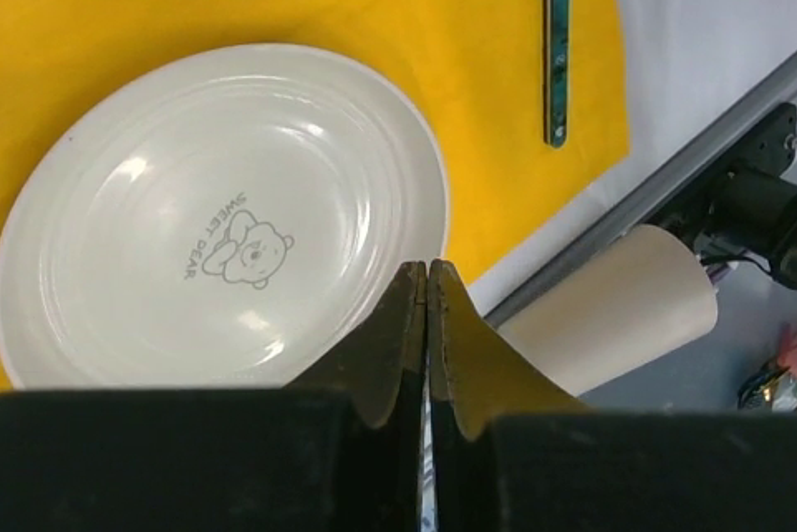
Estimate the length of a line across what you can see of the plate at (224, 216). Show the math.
Real size ≈ 18.7 cm
Edge pixels: (9, 217), (448, 213)
Size in the image = sqrt((448 - 9)^2 + (217 - 213)^2) = 439 px
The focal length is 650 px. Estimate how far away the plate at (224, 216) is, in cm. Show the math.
Distance from the camera = focal length * real size / size in the image = 650 * 18.7 / 439 = 27.7 cm
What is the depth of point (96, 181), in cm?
23.9
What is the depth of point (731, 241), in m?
0.510
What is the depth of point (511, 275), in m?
0.429
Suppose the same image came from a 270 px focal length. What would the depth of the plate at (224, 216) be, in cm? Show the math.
Distance from the camera = focal length * real size / size in the image = 270 * 18.7 / 439 = 11.5 cm
